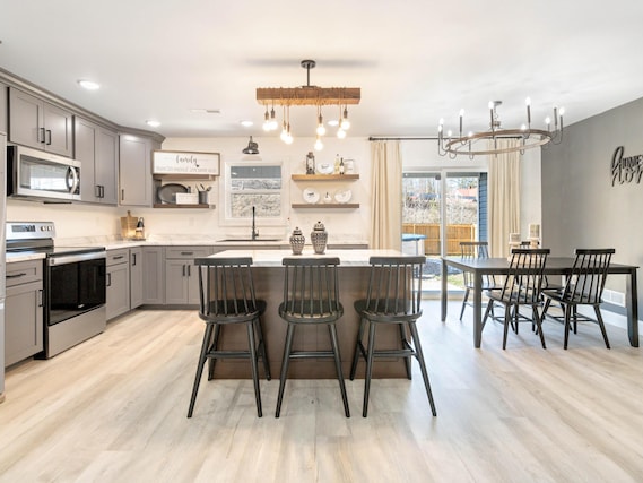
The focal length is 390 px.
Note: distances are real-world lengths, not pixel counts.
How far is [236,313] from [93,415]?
1.06 metres

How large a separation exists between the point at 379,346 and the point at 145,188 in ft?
13.2

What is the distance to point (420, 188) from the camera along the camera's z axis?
5919 millimetres

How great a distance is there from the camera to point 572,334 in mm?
4114

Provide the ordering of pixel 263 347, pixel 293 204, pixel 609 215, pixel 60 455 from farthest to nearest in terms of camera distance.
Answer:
pixel 293 204 > pixel 609 215 > pixel 263 347 > pixel 60 455

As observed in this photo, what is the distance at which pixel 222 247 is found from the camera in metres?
5.05

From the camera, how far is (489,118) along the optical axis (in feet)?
15.4

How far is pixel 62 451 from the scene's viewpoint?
1960 mm

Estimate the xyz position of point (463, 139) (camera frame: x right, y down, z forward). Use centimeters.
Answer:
(128, -91, 349)

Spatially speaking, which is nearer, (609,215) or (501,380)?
(501,380)

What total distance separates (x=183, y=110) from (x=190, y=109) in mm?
98

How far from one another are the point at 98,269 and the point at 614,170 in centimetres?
575

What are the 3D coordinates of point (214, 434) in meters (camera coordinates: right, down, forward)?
(-0.59, 1.07, 2.12)

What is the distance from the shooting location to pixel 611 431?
2172 mm

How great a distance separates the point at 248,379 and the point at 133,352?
1.32 meters

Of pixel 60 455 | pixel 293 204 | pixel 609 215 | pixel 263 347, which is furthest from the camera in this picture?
pixel 293 204

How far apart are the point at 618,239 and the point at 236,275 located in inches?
168

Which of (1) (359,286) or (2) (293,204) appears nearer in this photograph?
(1) (359,286)

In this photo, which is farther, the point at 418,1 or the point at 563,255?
the point at 563,255

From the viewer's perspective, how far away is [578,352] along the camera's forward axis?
3.53m

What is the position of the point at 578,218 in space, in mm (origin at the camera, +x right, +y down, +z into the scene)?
(3265, -287, 4962)

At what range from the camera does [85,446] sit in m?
2.01

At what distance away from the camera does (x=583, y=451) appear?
1.98m
